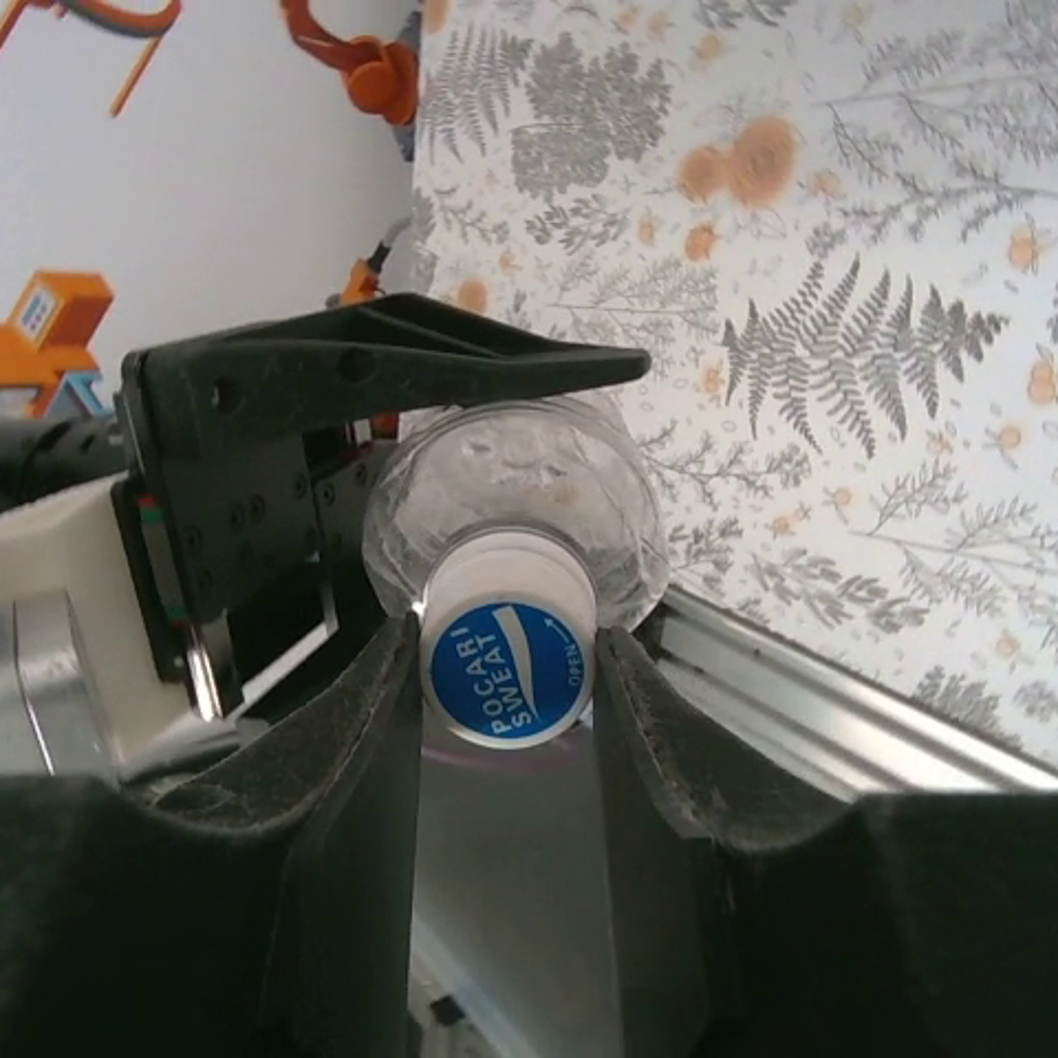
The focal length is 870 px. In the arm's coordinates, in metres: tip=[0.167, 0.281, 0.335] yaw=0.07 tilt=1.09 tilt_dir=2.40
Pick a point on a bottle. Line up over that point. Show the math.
Bottle: at (514, 530)
Spot straight below the gripper: (512, 637)
Offset right in the image ≈ -0.007 m
Offset up in the image ≈ 0.018 m
Image right, in the arm's axes = (cos(yaw), sin(yaw)) = (cos(0.07), sin(0.07)) = (0.998, 0.070)
Image up, in the arm's axes = (-sin(yaw), cos(yaw)) = (-0.070, 0.998)
Move = offset right * image right + offset up * image up = -0.007 * (0.998, 0.070) + 0.018 * (-0.070, 0.998) = (-0.008, 0.017) m
New position = tip + move = (0.167, 0.281) + (-0.008, 0.017) = (0.159, 0.298) m
Distance to move = sqrt((-0.008)^2 + 0.017^2) = 0.019 m
Lined up before moving (within 0.02 m)? 0.019 < 0.02, so yes
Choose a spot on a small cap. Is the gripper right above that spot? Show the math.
Small cap: at (510, 596)
Spot straight below the gripper: (512, 637)
Offset right in the image ≈ 0.011 m
Offset up in the image ≈ 0.011 m
Image right, in the arm's axes = (cos(yaw), sin(yaw)) = (cos(0.07), sin(0.07)) = (0.998, 0.070)
Image up, in the arm's axes = (-sin(yaw), cos(yaw)) = (-0.070, 0.998)
Move = offset right * image right + offset up * image up = 0.011 * (0.998, 0.070) + 0.011 * (-0.070, 0.998) = (0.010, 0.012) m
New position = tip + move = (0.167, 0.281) + (0.010, 0.012) = (0.177, 0.293) m
Distance to move = sqrt(0.010^2 + 0.012^2) = 0.016 m
Lined up (within 0.02 m)? 0.016 < 0.02, so yes
